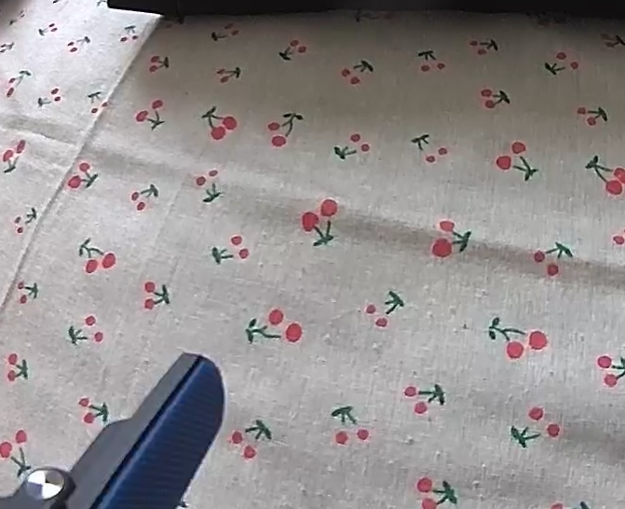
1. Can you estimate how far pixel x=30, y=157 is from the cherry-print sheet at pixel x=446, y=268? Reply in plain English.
~18.5 cm
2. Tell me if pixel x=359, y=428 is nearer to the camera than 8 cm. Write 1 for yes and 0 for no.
0
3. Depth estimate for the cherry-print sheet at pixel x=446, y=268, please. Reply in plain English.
It's 17.2 cm away.
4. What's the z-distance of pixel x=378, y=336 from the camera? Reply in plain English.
About 16.7 cm.
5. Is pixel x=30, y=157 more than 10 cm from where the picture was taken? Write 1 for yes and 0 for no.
1
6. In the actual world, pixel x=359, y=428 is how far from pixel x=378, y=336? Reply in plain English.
My estimate is 2.8 cm.
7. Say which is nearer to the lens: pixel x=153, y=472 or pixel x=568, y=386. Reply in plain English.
It looks like pixel x=153, y=472 is nearer.
